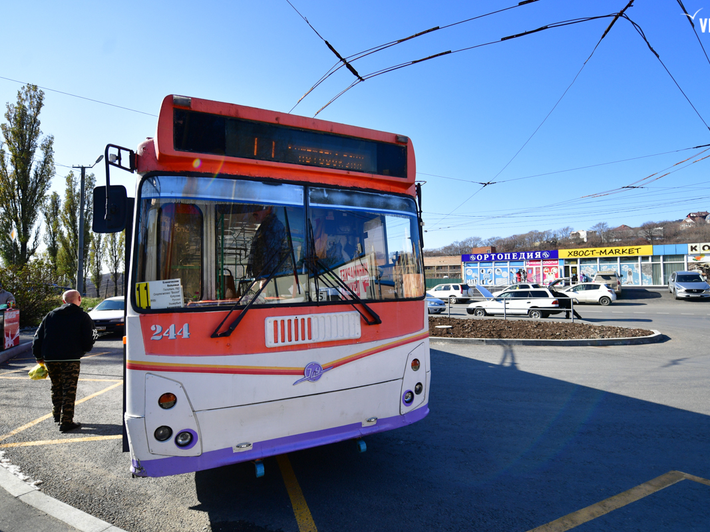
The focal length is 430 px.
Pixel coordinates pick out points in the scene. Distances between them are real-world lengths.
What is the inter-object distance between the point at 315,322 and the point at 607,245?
199 ft

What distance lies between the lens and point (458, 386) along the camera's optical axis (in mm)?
7251

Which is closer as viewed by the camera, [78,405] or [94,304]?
[78,405]

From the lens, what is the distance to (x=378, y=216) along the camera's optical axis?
4.19 metres

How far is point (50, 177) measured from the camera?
25495mm

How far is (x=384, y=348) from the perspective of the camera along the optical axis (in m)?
3.91

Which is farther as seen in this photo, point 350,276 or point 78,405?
point 78,405

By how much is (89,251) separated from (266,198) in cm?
3850

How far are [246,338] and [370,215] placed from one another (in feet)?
5.40

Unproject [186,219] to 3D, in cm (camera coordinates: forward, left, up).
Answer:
(342, 132, 37)

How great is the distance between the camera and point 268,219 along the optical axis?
11.8 feet

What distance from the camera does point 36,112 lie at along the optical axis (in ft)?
81.0

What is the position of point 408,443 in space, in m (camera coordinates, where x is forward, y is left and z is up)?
(4.74, -0.59, -1.98)

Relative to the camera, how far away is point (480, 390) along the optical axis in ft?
22.7

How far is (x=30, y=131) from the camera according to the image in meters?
24.5

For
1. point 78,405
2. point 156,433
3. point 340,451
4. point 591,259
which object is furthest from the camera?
point 591,259

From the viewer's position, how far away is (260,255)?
3.53 metres

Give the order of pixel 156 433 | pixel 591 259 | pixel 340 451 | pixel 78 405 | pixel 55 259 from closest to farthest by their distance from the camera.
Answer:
pixel 156 433, pixel 340 451, pixel 78 405, pixel 55 259, pixel 591 259

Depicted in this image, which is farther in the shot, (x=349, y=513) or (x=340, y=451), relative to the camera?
(x=340, y=451)

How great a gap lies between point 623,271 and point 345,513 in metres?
42.5

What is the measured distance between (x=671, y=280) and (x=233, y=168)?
36250 mm

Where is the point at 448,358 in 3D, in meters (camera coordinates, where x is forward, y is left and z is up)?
(10.00, -2.21, -2.17)

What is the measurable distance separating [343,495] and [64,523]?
6.91 ft
